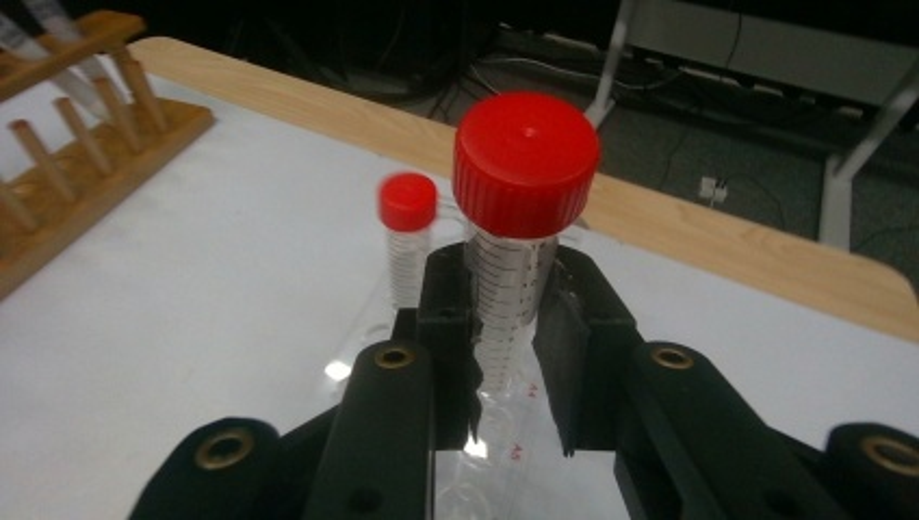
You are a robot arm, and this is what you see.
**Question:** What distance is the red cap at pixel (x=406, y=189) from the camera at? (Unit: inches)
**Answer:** I'd estimate 6.3 in.

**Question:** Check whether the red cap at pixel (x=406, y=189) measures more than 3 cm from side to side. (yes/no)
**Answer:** No.

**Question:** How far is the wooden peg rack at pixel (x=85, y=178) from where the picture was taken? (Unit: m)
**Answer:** Looks like 0.329 m.

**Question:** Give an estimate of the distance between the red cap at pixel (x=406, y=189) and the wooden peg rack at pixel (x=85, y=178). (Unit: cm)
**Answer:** It comes to 29.9 cm.

